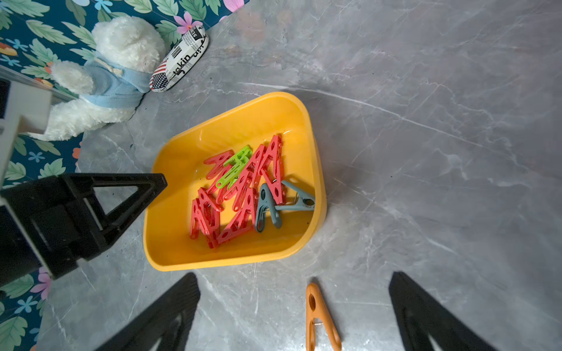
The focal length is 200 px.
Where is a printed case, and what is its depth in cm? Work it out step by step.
Location: (179, 63)
Opposite edges: (154, 91), (205, 30)
Apparent size = sqrt((205 - 154)^2 + (91 - 30)^2) = 80 px
Physical size: about 15.9 cm
Depth = focal length * physical size / apparent size = 200 * 15.9 / 80 = 39.8 cm
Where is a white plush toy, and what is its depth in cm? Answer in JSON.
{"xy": [106, 85], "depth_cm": 39.2}
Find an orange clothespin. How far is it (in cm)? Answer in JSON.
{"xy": [319, 316], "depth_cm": 19.4}
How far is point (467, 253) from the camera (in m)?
0.172
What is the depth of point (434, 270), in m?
0.179
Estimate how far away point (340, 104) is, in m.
0.256
